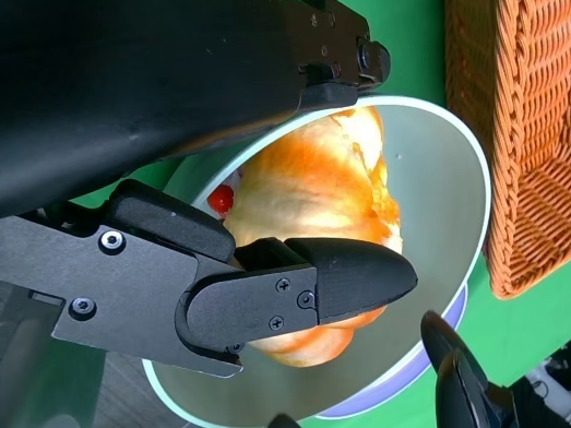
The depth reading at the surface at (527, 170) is 38.4cm.
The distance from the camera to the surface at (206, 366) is 11.8cm.
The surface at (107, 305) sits 10.1cm from the camera.
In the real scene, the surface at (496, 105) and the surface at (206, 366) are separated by 20.2cm, point to point.
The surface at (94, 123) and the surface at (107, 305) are 4.9cm apart.
